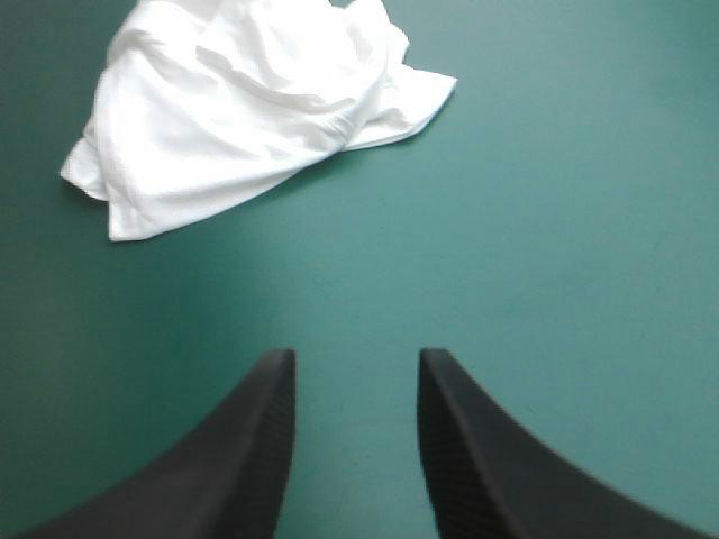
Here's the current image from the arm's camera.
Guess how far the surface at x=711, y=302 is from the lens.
364 millimetres.
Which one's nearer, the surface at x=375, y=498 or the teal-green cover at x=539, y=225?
The surface at x=375, y=498.
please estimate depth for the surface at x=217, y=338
346 millimetres.
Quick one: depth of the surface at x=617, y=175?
423 millimetres.
